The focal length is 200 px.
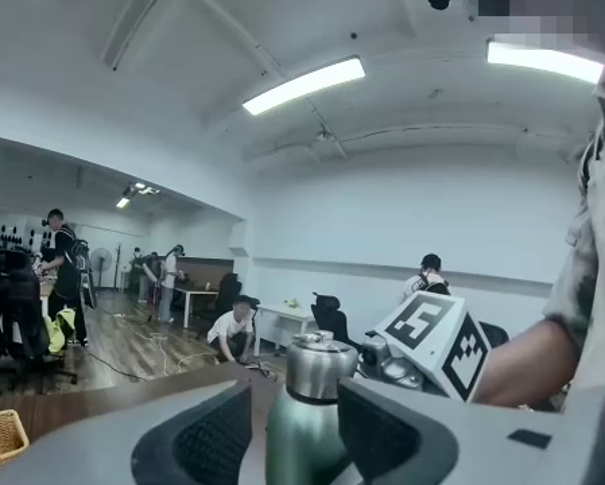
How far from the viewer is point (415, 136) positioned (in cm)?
235.9

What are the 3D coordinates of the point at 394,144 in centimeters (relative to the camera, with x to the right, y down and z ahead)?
(123.3, -136.1, 260.2)

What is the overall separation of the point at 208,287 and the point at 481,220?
15.415 ft

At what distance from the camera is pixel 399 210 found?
8.084 ft

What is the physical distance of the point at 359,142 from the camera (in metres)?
2.712

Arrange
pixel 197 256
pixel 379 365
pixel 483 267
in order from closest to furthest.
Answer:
pixel 379 365 < pixel 483 267 < pixel 197 256

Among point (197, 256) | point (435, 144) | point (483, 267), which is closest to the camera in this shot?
point (483, 267)

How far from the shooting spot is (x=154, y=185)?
2295 mm

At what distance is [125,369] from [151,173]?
91.14 inches

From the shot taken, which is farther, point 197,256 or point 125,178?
point 197,256

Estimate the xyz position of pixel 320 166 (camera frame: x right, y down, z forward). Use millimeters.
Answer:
(274, -1199, 3169)

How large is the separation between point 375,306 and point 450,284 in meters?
0.948

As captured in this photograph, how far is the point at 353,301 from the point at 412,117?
241.4 cm

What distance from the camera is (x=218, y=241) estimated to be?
161.96 inches

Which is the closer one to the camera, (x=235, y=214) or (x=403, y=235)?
(x=403, y=235)

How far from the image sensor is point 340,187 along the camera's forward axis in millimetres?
2924

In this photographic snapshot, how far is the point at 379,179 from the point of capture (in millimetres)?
2673

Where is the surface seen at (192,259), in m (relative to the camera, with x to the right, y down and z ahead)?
(-2.644, 0.339, 4.491)

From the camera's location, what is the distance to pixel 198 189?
278.4 centimetres

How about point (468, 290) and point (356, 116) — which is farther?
point (356, 116)

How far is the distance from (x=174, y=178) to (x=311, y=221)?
6.609ft

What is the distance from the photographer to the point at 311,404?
0.102m

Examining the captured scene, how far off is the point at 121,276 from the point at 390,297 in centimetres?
689.7
